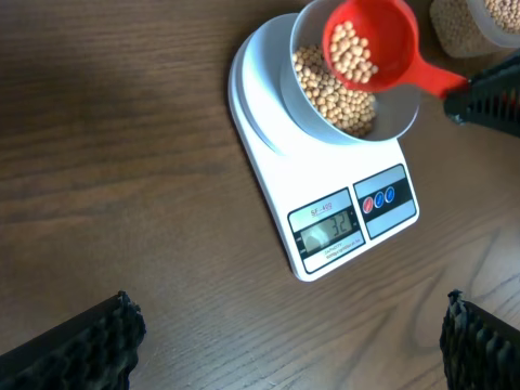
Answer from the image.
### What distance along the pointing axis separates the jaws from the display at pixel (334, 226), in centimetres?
19.7 centimetres

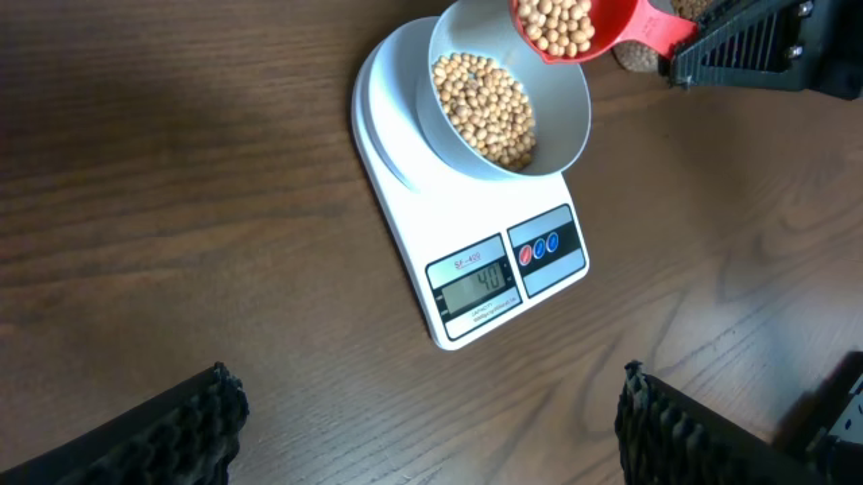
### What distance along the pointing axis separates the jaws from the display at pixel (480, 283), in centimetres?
19.6 centimetres

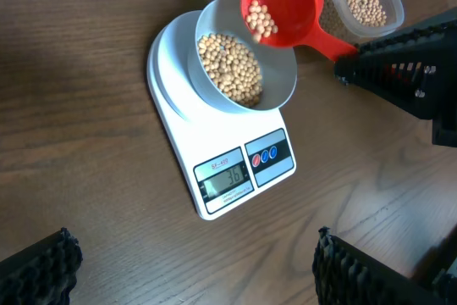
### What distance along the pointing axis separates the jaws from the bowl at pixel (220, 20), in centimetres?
25.7 centimetres

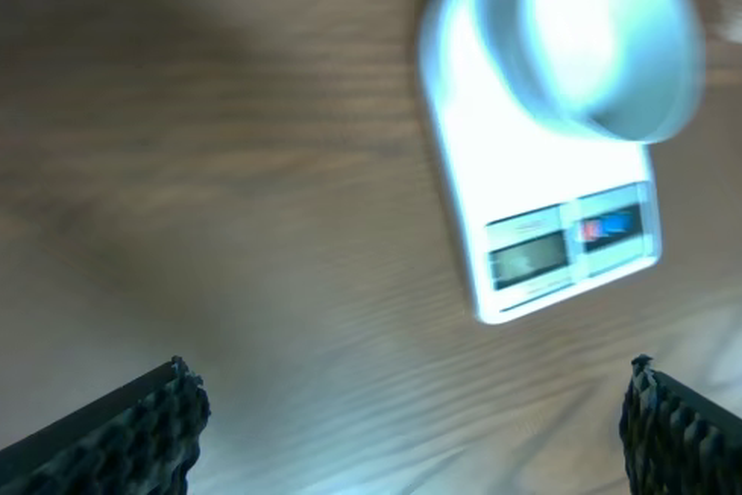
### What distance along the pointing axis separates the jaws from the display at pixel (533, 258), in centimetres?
19.6 centimetres

